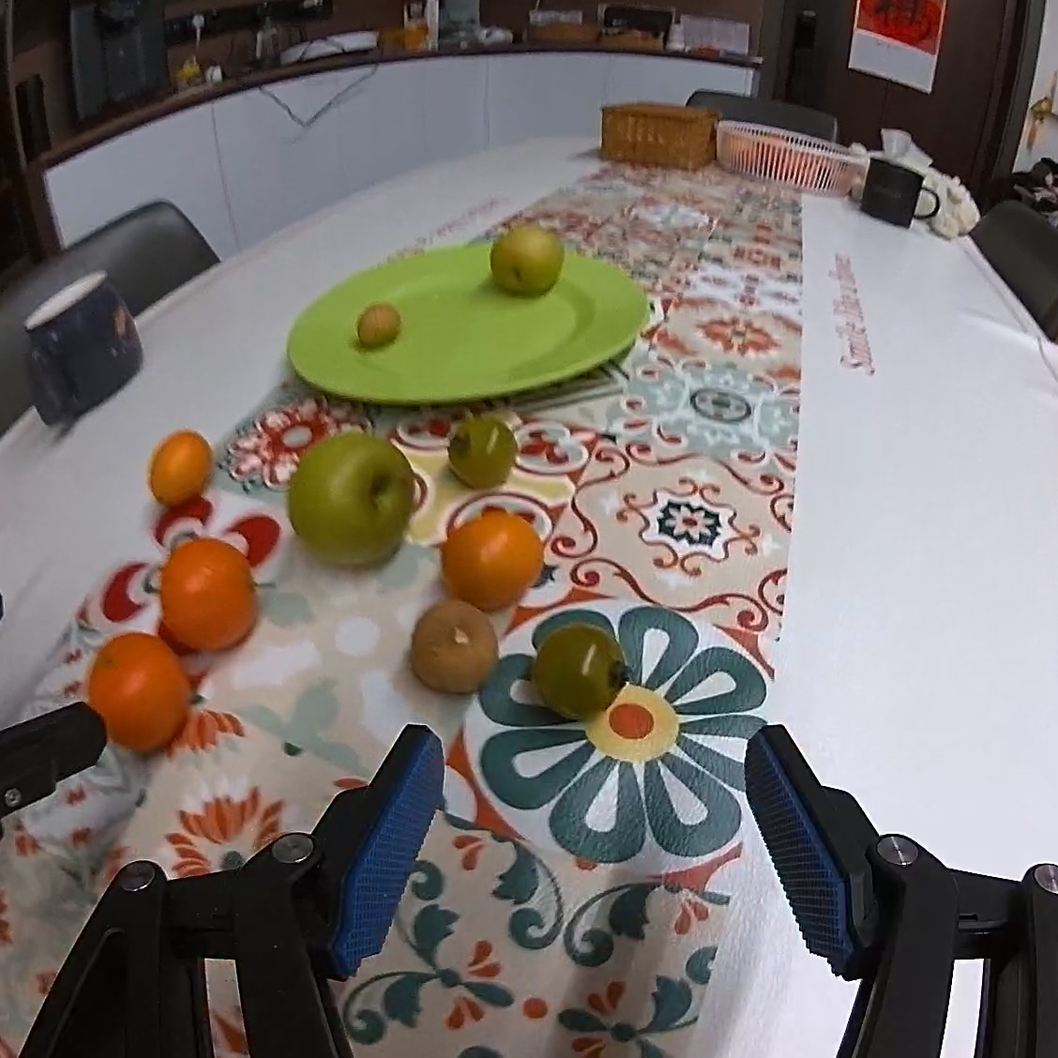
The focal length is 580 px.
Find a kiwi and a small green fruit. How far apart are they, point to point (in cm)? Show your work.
Kiwi: at (453, 647), depth ~ 16.5 cm
Small green fruit: at (580, 670), depth ~ 16.4 cm
Gap in the image plane ~ 3.7 cm
Depth gap = 16.5 - 16.4 = 0.1 cm
Total distance = sqrt(gap in the image plane**2 + depth gap**2) = sqrt(3.7**2 + 0.1**2) = 3.7 cm
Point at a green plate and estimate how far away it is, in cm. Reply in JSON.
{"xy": [453, 365], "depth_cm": 29.6}
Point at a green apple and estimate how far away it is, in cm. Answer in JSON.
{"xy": [351, 497], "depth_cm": 18.2}
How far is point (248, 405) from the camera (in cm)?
28.3
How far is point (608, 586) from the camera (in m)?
0.210
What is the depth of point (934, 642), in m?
0.200
